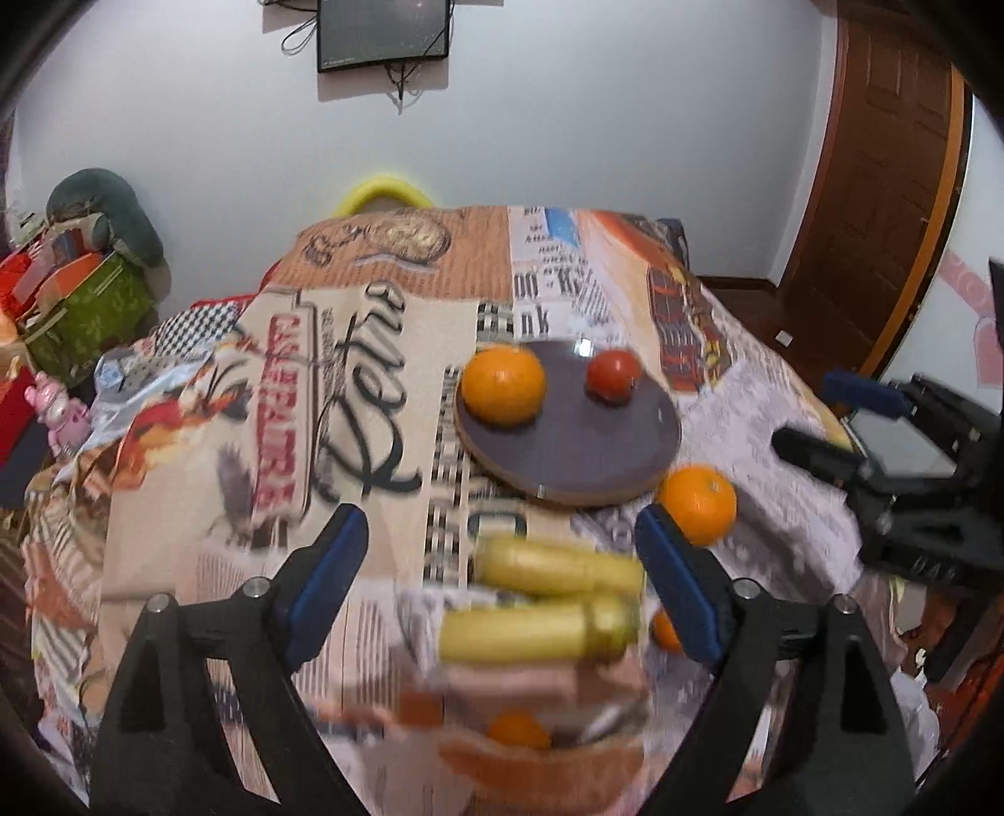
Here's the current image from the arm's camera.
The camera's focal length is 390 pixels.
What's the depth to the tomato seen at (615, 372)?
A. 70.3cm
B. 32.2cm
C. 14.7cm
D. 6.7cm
B.
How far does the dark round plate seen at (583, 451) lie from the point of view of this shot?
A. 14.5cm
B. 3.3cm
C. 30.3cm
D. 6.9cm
C.
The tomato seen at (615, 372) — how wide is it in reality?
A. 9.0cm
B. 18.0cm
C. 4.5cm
C.
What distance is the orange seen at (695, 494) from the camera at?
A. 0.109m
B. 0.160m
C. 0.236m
C.
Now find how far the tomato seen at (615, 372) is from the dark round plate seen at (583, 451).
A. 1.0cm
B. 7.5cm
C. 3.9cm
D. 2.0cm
B.
